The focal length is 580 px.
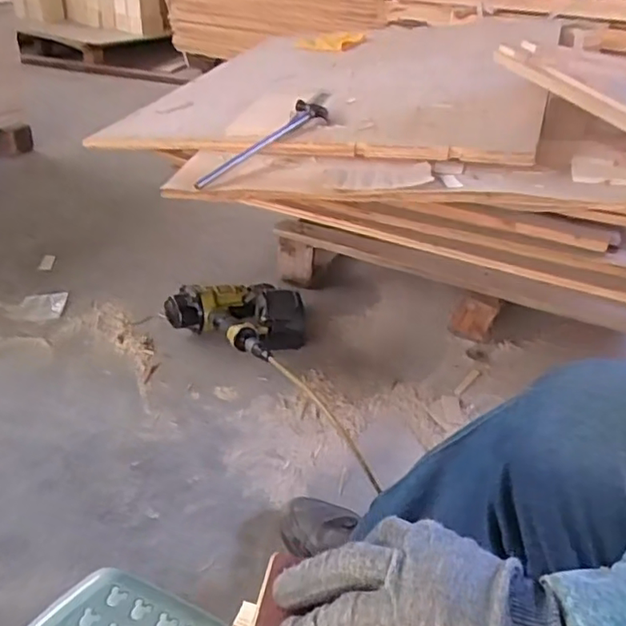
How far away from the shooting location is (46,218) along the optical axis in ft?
5.58

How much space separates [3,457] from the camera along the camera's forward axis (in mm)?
959

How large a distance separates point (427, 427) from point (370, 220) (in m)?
0.43

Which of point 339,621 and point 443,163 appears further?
point 443,163

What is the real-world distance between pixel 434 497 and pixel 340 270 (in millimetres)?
964

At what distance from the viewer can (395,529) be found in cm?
34.3

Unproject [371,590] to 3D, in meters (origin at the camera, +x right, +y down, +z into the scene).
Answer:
(0.031, 0.145, 0.304)

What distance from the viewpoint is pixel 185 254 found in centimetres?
162.1

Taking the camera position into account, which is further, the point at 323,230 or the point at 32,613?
the point at 323,230

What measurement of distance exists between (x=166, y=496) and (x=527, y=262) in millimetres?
799

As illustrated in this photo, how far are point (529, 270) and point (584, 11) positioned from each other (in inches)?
48.85

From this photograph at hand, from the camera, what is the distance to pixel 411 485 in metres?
0.60

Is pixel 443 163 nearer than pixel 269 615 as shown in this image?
No

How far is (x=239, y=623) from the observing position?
1.185 ft

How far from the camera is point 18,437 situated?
999mm

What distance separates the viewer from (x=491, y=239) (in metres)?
1.10

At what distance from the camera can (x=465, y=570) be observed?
0.29 meters

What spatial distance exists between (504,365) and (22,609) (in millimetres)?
947

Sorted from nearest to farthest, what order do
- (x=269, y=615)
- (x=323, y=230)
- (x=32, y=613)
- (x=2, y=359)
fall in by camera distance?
(x=269, y=615)
(x=32, y=613)
(x=2, y=359)
(x=323, y=230)

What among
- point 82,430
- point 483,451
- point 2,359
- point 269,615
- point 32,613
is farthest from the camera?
point 2,359

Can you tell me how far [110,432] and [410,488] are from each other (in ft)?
2.04

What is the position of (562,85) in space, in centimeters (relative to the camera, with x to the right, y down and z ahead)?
(43.4, -39.6, 101.5)

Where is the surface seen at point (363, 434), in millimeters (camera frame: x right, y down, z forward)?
(89, 213, 1026)
